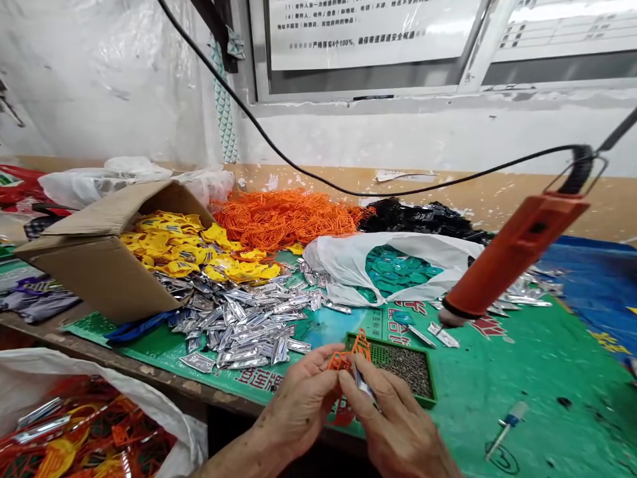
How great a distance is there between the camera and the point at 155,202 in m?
0.554

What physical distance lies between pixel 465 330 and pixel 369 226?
1.499 feet

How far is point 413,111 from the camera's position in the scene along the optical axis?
0.718m

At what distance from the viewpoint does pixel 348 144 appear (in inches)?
32.60

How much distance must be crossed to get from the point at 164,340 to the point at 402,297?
1.681ft

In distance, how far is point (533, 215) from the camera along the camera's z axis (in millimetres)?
198

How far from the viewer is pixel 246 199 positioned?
815 millimetres

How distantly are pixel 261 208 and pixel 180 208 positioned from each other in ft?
0.883

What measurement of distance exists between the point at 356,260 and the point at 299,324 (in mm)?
239

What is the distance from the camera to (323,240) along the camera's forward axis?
0.622m

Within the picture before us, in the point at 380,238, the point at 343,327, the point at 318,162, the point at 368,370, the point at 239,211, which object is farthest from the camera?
the point at 318,162

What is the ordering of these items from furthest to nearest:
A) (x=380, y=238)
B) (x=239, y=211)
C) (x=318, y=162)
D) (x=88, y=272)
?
1. (x=318, y=162)
2. (x=239, y=211)
3. (x=380, y=238)
4. (x=88, y=272)

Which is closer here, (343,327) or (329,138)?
(343,327)

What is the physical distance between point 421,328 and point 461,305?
227 mm

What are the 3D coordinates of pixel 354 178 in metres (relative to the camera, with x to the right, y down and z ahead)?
(0.149, -0.338, 0.908)

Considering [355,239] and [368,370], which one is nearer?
[368,370]

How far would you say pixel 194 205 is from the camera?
1.886ft

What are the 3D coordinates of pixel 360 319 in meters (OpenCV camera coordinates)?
(0.089, 0.231, 0.457)

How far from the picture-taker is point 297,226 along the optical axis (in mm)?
720

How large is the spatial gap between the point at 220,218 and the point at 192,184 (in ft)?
0.534

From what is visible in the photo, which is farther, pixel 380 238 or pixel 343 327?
pixel 380 238

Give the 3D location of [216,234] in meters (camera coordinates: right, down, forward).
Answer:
(-0.302, -0.018, 0.602)

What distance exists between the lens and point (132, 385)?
280mm
